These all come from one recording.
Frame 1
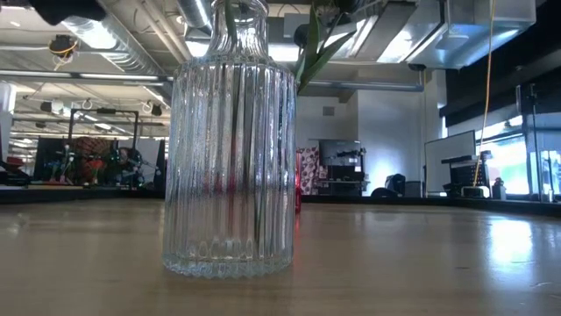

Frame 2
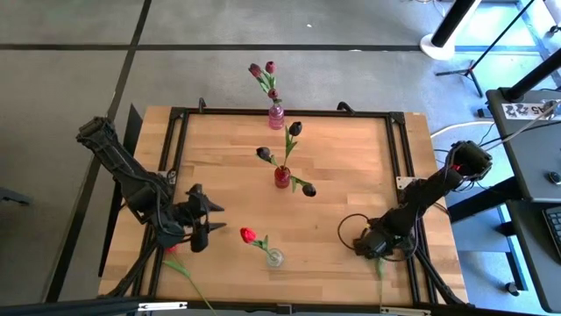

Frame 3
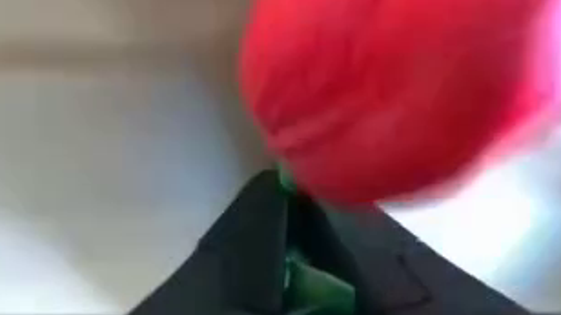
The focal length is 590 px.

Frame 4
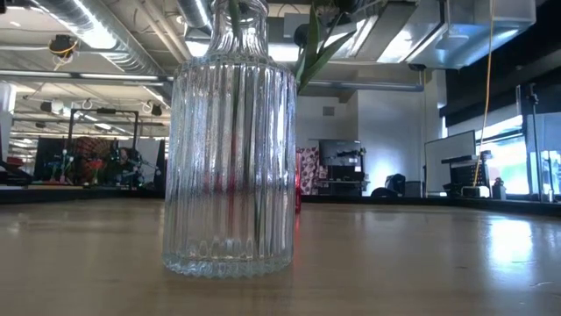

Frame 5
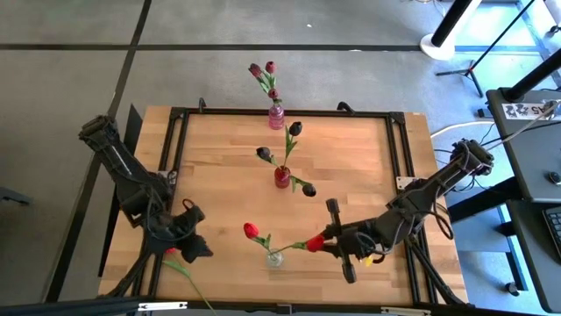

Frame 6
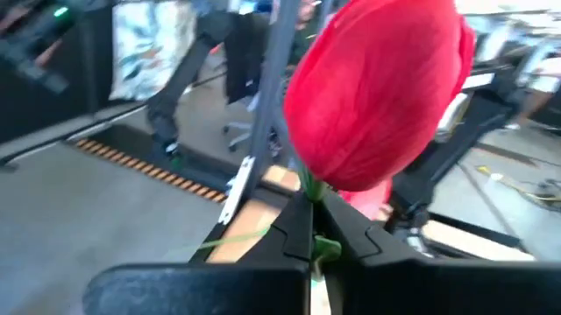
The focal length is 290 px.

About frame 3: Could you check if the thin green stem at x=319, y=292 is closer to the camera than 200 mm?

yes

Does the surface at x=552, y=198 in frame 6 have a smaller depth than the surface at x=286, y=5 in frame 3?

no

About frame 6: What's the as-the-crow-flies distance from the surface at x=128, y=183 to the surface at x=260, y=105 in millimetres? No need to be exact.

1774

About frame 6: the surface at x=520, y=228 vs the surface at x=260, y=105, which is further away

surface at x=520, y=228

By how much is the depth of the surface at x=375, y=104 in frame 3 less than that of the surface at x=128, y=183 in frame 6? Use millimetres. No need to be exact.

1924

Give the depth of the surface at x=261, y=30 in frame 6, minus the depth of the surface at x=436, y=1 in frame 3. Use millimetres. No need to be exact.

2051

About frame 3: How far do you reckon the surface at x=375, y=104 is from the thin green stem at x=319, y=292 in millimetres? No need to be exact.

27

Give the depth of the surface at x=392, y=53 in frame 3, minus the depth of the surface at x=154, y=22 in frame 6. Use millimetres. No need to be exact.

-2636

